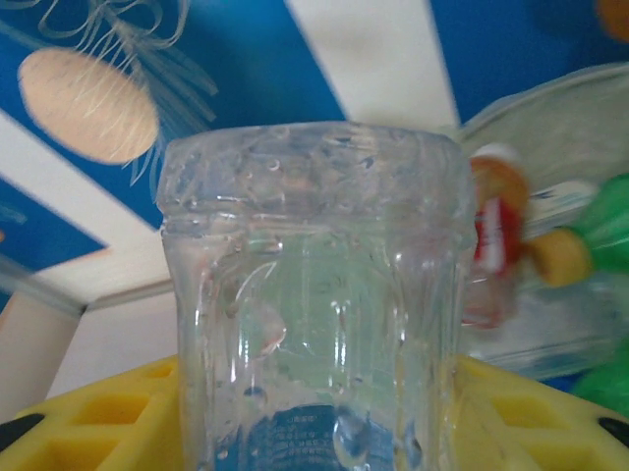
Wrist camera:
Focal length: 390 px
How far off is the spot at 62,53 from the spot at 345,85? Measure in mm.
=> 328 millimeters.
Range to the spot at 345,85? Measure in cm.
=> 46 centimeters.
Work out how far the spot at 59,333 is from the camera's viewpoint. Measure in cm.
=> 90 centimeters.
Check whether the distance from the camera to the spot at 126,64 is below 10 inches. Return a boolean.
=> False
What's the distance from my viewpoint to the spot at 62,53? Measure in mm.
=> 439 millimeters.
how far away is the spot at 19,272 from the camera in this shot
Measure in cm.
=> 83 centimeters.
